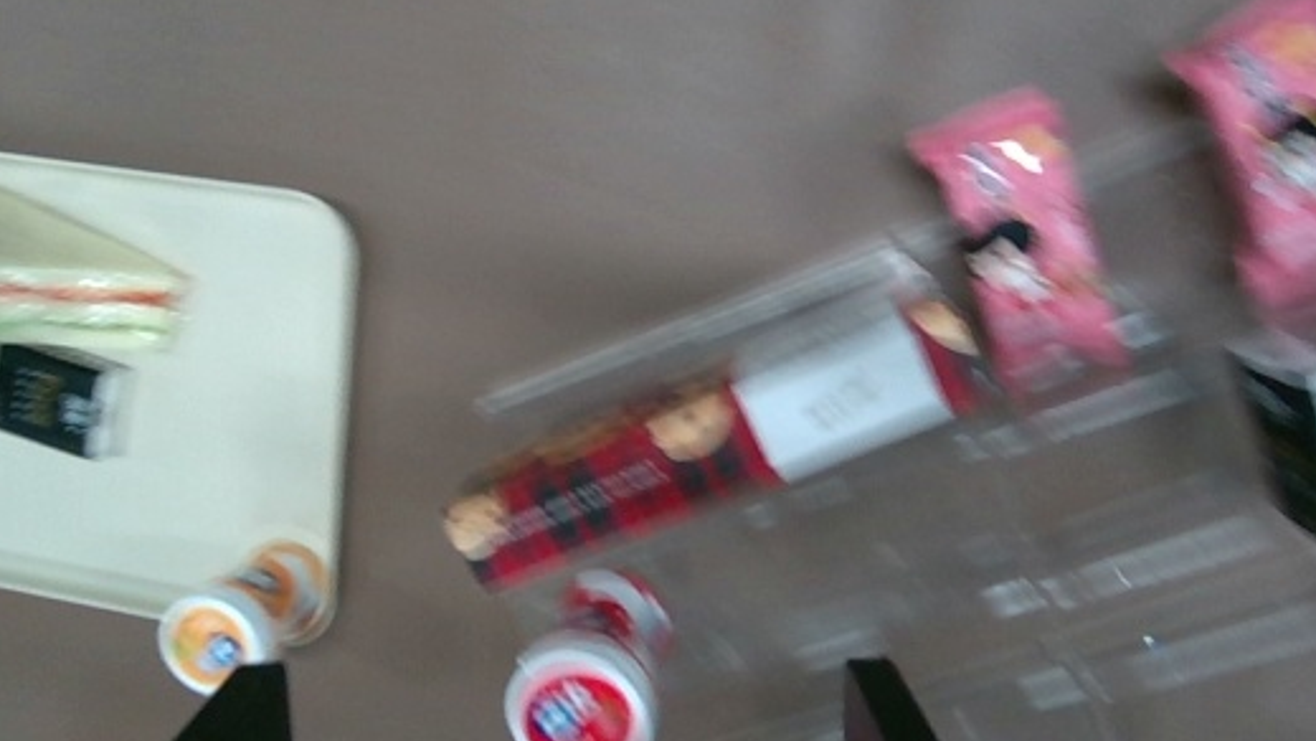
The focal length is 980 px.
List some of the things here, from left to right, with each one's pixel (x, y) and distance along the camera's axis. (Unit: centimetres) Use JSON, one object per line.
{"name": "orange white bottle", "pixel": [280, 600], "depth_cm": 52.8}
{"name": "red plaid cookie box", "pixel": [652, 463], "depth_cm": 41.6}
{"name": "pink snack bag", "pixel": [1002, 166], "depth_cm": 41.8}

